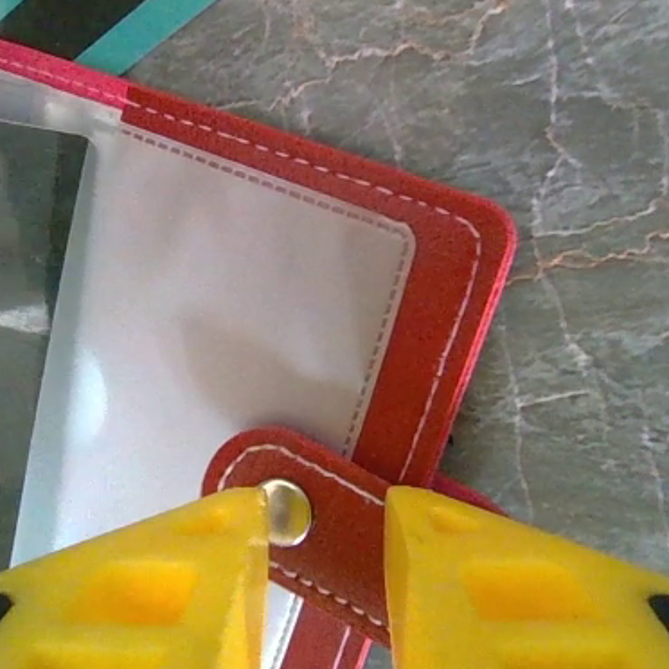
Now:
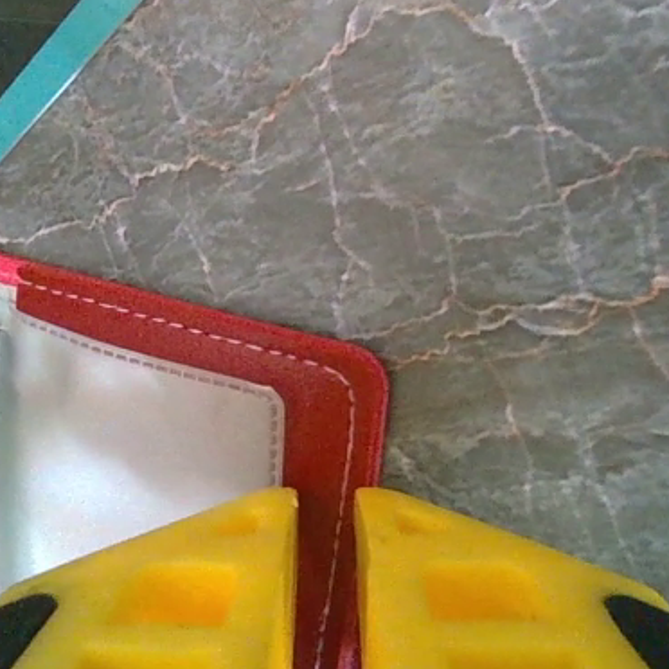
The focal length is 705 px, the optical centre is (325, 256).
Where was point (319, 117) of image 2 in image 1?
[551, 13]
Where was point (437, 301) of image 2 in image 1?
[645, 201]
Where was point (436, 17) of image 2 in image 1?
out of view
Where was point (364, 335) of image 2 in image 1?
[561, 231]
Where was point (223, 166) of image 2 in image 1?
[437, 54]
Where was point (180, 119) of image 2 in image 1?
[396, 4]
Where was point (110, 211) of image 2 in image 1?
[296, 93]
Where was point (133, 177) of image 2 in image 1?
[331, 59]
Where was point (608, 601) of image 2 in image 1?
on the gripper
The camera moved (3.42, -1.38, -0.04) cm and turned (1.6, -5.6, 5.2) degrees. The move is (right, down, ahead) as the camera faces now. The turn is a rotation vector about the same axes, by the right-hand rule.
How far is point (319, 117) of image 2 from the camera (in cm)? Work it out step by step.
In image 1: (551, 13)
Lens distortion: small
Without the rotation = (551, 13) rotated by (-1.6, 5.6, -5.2) degrees = (604, 4)
Disparity in x = 604 − 319 = 285 px
Pixels from centre = 604 − 325 = 279 px
Depth = (focal length × move right − pixels from centre × move ahead) / disparity = (705 × 3.42 − 279 × (-0.04)) / 285 = (2411.1 − (-11.16)) / 285 = 2422.26 / 285 = 8.5 cm
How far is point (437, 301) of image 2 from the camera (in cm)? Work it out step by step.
In image 1: (645, 201)
Lens distortion: small
Without the rotation = (645, 201) rotated by (-1.6, 5.6, -5.2) degrees = (725, 185)
Disparity in x = 725 − 437 = 288 px
Pixels from centre = 725 − 325 = 400 px
Depth = (focal length × move right − pixels from centre × move ahead) / disparity = (705 × 3.42 − 400 × (-0.04)) / 288 = (2411.1 − (-16)) / 288 = 2427.1 / 288 = 8.4 cm
